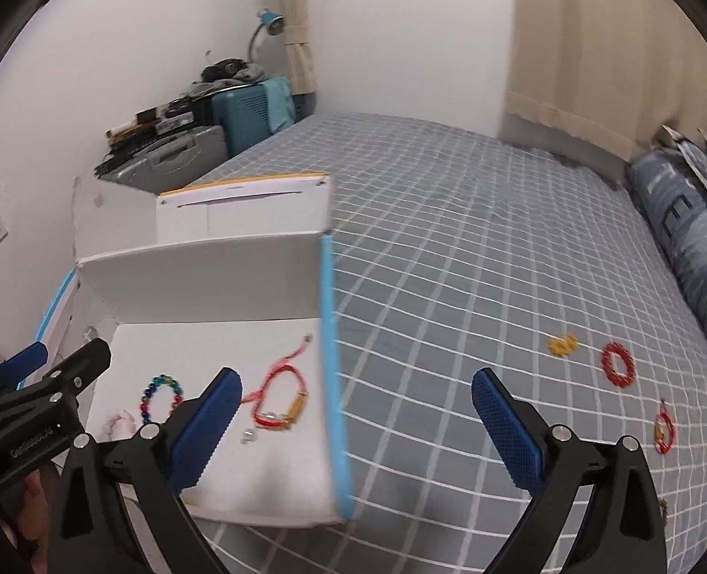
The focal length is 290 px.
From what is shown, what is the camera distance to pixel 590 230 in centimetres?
56.8

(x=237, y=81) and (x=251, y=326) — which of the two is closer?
(x=251, y=326)

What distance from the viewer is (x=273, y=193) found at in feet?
1.53

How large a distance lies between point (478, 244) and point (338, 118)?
2.982 feet

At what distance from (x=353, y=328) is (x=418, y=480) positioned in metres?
0.18

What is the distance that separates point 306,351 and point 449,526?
0.23m

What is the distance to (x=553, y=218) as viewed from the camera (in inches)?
23.41

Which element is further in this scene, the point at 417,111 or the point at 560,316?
the point at 417,111

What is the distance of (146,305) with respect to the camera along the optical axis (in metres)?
0.30

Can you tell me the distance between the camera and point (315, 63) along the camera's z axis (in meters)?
1.00

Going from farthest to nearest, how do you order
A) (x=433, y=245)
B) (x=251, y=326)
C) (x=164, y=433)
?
(x=433, y=245) > (x=251, y=326) > (x=164, y=433)

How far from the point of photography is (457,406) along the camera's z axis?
0.839ft

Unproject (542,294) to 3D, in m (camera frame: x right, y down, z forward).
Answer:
(0.300, 0.010, 0.383)

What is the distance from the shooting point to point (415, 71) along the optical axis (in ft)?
2.92

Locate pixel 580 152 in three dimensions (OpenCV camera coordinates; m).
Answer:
(0.907, -0.549, 0.779)

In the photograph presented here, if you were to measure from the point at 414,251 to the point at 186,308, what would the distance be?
34.8 cm

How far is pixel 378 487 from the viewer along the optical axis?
0.668ft

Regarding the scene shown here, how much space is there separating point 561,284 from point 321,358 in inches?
16.42

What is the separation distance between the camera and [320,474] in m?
0.21

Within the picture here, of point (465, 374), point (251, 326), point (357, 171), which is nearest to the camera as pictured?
point (465, 374)

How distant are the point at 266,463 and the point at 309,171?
2.331ft

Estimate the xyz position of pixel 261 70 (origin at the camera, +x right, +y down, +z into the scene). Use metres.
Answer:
(-0.380, -0.884, 0.871)

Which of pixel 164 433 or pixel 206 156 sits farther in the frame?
pixel 206 156
